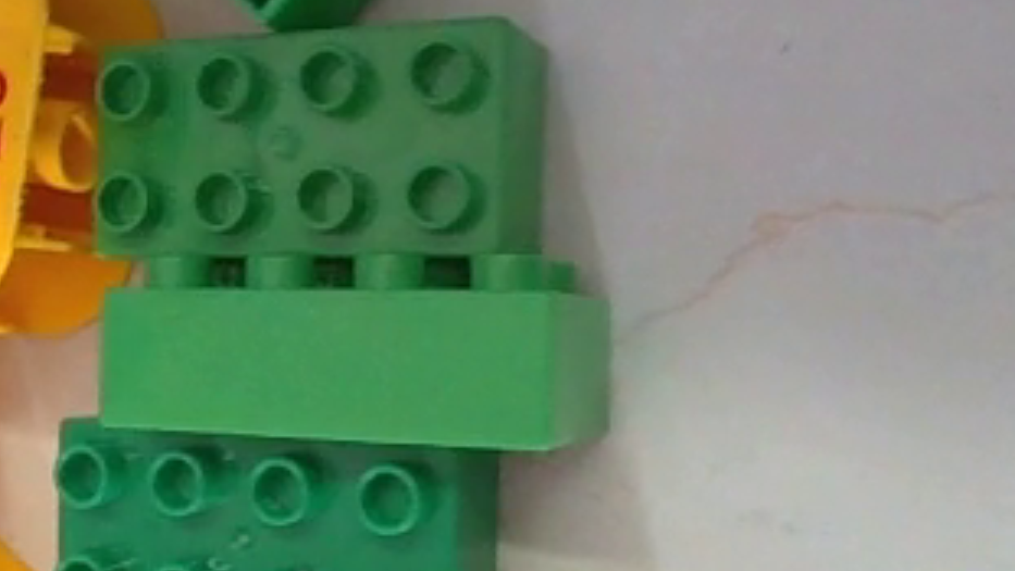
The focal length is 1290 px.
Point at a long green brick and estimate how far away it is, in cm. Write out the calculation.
Pixel: (494, 367)
Endpoints: (355, 285), (355, 438)
Span in pixels = 438 − 285 = 153 px
Actual span ≈ 1.9 cm
Distance from the camera = focal length × actual span ÷ span in pixels = 1290 × 1.9 ÷ 153 = 16.0 cm
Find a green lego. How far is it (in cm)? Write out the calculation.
Pixel: (246, 546)
Endpoints: (61, 529), (494, 565)
Span in pixels = √((494 − 61)² + (565 − 529)²) = 434 px
Actual span ≈ 6.5 cm
Distance from the camera = focal length × actual span ÷ span in pixels = 1290 × 6.5 ÷ 434 = 19.3 cm
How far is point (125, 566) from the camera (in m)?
0.19
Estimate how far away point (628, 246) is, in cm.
17.9
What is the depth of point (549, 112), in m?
0.18
